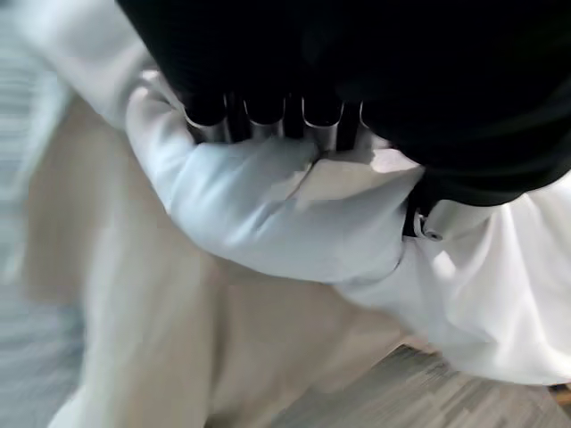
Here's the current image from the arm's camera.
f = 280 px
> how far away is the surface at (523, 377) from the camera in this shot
143 mm.
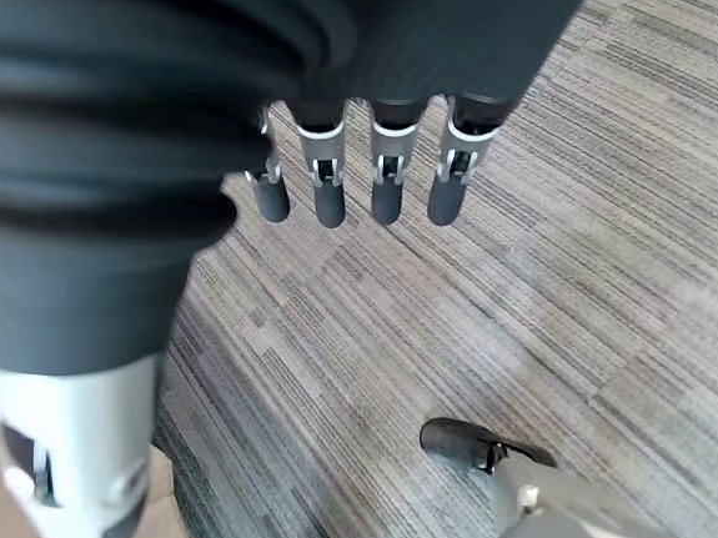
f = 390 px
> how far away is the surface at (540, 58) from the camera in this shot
82 mm.
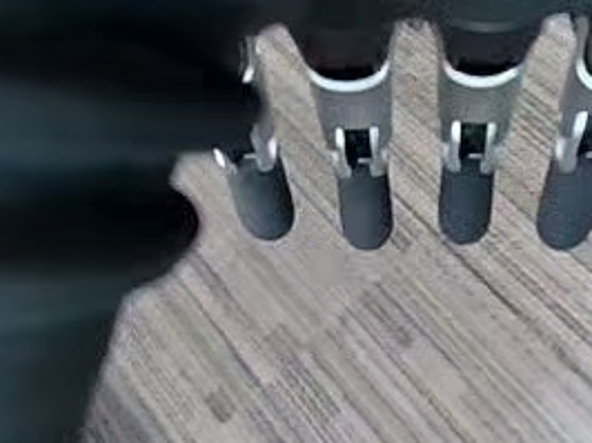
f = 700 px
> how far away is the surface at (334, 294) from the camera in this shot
700 mm.
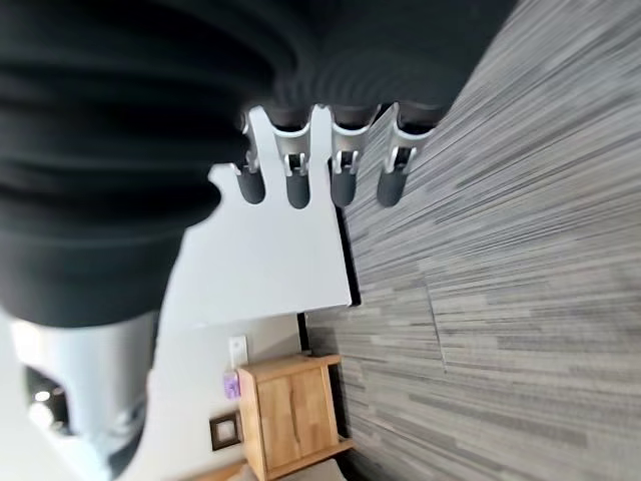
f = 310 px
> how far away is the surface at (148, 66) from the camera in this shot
50 mm.
